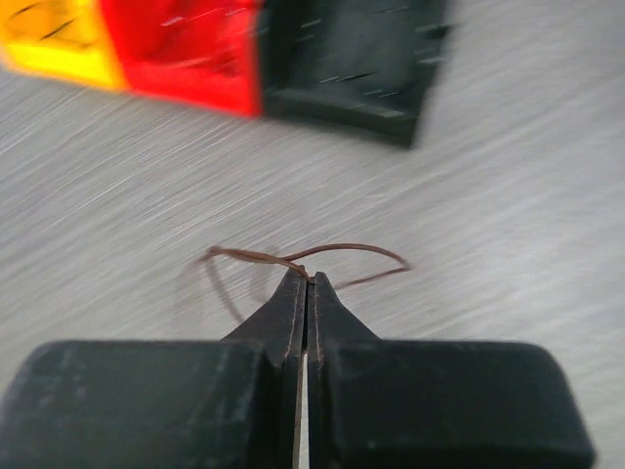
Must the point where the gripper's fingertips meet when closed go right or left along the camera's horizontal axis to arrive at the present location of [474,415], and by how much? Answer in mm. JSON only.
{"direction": "right", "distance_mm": 16}

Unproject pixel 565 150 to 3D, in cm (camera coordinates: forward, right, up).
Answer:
(27.3, 18.2, 6.0)

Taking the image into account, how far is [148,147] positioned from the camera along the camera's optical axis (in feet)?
1.11

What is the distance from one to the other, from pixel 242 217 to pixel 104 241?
0.14 meters

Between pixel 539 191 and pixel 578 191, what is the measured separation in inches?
1.01

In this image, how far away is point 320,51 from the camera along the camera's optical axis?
0.30 meters

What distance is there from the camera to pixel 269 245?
313 mm

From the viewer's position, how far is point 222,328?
1.042ft

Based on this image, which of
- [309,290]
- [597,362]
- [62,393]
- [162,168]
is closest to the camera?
[62,393]

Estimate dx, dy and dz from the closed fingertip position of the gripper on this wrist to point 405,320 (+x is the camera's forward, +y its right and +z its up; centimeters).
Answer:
(14.0, 7.2, -4.8)

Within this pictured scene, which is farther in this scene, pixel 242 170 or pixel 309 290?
pixel 242 170

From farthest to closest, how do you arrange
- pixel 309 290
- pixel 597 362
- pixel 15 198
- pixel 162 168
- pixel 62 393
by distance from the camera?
pixel 15 198 → pixel 162 168 → pixel 597 362 → pixel 309 290 → pixel 62 393

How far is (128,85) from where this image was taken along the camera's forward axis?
30.8 centimetres

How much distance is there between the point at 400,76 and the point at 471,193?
0.10 metres

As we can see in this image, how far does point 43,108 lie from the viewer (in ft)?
1.20

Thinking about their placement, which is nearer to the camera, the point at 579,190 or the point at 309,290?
the point at 309,290

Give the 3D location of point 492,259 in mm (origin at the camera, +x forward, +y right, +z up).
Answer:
(279, 131, -19)

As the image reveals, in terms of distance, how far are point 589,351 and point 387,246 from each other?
157 mm

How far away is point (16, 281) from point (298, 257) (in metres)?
0.28

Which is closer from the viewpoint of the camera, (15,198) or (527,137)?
(527,137)

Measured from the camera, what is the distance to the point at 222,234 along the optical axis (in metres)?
0.32

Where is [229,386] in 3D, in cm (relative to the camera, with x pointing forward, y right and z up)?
(3.3, -0.7, -1.3)

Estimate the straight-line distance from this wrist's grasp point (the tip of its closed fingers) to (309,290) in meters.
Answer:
0.03

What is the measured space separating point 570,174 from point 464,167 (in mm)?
73

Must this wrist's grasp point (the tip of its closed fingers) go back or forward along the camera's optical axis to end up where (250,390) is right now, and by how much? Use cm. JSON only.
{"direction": "back", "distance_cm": 11.1}

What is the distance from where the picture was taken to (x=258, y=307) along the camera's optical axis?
0.31 meters

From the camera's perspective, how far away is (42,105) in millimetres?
365
